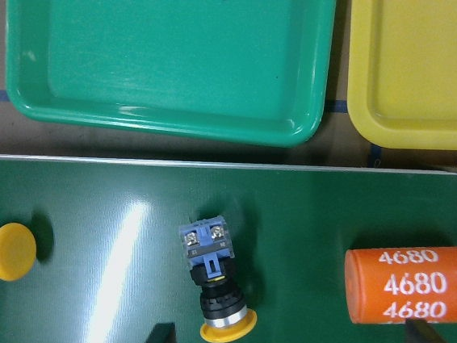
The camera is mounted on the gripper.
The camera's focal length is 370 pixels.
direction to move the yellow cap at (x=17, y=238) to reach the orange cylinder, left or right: right
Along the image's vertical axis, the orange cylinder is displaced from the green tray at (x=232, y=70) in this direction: down.
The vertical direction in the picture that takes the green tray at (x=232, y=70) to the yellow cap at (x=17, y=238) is down.
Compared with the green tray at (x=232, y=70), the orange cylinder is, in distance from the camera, closer.
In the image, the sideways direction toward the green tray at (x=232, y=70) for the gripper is left.
